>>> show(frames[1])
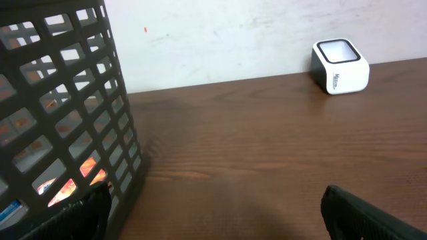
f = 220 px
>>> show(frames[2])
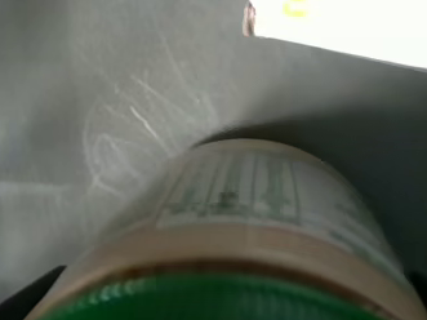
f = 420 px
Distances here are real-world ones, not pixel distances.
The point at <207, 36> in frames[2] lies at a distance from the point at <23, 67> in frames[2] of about 1.9 inches.
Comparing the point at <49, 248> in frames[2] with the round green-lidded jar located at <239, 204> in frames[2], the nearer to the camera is the round green-lidded jar located at <239, 204> in frames[2].
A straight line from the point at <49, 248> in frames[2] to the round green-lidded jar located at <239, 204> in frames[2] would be 3.1 inches long.
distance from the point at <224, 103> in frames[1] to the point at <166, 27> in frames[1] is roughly 9.5 inches
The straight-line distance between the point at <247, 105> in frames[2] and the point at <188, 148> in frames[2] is 0.7 inches.
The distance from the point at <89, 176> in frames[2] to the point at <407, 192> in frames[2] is 3.3 inches.
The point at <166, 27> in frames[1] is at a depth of 21.1 inches.
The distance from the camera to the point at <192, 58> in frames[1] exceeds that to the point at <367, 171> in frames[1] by 11.2 inches.
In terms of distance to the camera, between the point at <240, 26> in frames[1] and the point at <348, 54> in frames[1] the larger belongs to the point at <240, 26> in frames[1].
